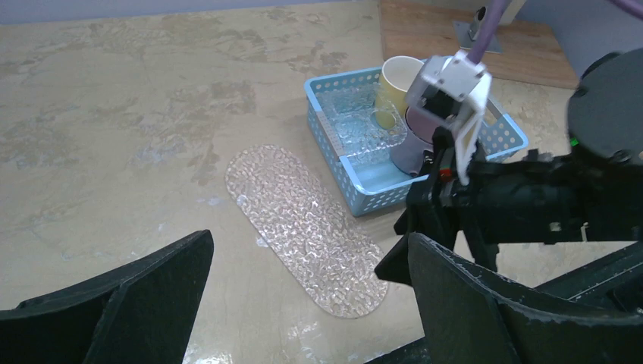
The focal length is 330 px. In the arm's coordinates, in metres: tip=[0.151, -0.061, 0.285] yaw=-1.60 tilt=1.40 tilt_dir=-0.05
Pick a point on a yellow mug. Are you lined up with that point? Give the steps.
Yellow mug: at (400, 68)
Going straight down, the gripper lands at: (287, 331)
Gap right in the picture ≈ 0.154 m
Gap up in the picture ≈ 0.375 m
Picture right, in the arm's axes = (cos(yaw), sin(yaw)) = (cos(-1.60), sin(-1.60)) = (-0.029, -1.000)
Picture up, in the arm's axes = (-sin(yaw), cos(yaw)) = (1.000, -0.029)
Move = gap right · picture right + gap up · picture up = 0.154 · (-0.029, -1.000) + 0.375 · (1.000, -0.029) = (0.371, -0.165) m
New position = tip + move = (0.151, -0.061) + (0.371, -0.165) = (0.522, -0.226) m
Distance to move = √(0.371² + (-0.165)²) = 0.406 m
Lined up (within 0.02 m)? 0.406 ≥ 0.02, so no
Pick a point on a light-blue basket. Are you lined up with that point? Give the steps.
Light-blue basket: at (369, 196)
Going straight down, the gripper lands at: (287, 331)
Gap right in the picture ≈ 0.092 m
Gap up in the picture ≈ 0.147 m
Picture right, in the arm's axes = (cos(yaw), sin(yaw)) = (cos(-1.60), sin(-1.60)) = (-0.029, -1.000)
Picture up, in the arm's axes = (-sin(yaw), cos(yaw)) = (1.000, -0.029)
Move = gap right · picture right + gap up · picture up = 0.092 · (-0.029, -1.000) + 0.147 · (1.000, -0.029) = (0.144, -0.096) m
New position = tip + move = (0.151, -0.061) + (0.144, -0.096) = (0.295, -0.157) m
Distance to move = √(0.144² + (-0.096)²) = 0.173 m
Lined up (within 0.02 m)? 0.173 ≥ 0.02, so no
